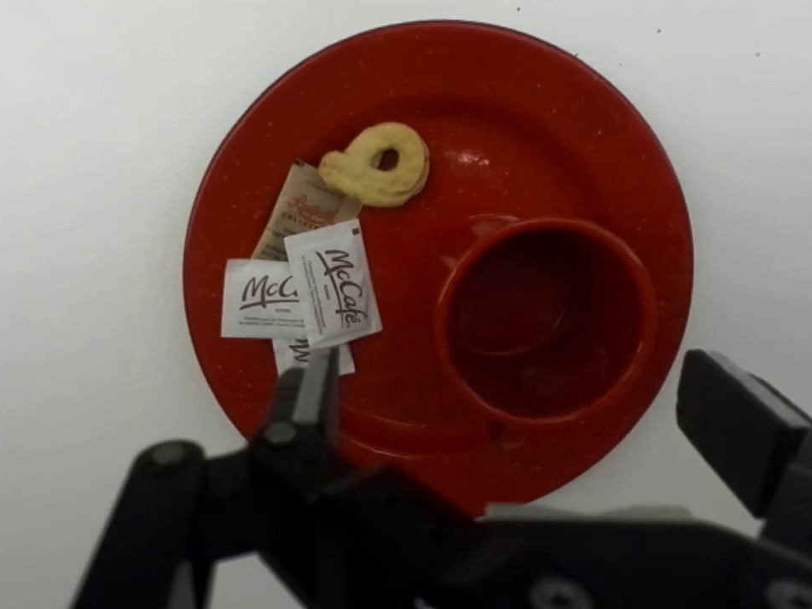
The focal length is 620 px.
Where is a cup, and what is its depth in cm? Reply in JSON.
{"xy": [547, 309], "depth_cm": 33.2}
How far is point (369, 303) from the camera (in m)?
0.331
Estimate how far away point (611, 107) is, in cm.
29.6
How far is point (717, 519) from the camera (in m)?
0.368
